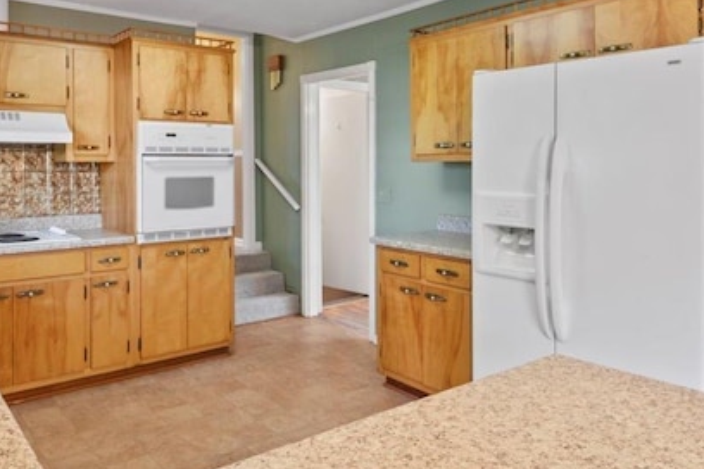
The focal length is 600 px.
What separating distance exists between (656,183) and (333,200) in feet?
14.0

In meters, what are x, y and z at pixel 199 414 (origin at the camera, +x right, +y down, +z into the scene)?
(-0.81, 0.95, 3.18)

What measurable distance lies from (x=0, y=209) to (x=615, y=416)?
3677mm

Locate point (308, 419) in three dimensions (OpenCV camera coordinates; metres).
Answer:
(-0.24, 0.95, 3.18)

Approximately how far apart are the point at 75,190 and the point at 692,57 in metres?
3.51

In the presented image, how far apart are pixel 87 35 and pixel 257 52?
1941mm

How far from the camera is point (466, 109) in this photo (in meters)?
3.39

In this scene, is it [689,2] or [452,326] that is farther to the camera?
[452,326]

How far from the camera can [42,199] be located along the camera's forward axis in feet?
12.3

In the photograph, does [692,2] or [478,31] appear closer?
[692,2]

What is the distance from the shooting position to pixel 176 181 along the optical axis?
3.73m

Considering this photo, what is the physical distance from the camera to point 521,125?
8.96 ft

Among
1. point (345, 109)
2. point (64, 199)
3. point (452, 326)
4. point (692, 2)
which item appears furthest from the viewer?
point (345, 109)

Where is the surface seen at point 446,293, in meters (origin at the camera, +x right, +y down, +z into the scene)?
(0.48, 0.30, 3.27)

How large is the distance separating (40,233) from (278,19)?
2.30 metres

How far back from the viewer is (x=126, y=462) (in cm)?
265

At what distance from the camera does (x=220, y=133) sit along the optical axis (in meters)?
3.94

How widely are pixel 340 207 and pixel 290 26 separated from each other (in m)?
2.20

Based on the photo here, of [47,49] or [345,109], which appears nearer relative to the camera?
[47,49]

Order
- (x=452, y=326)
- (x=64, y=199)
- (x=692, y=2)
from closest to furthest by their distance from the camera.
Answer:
(x=692, y=2) → (x=452, y=326) → (x=64, y=199)

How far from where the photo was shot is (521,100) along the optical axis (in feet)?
8.94

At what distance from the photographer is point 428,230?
4074 millimetres

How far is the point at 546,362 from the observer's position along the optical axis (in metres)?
1.36
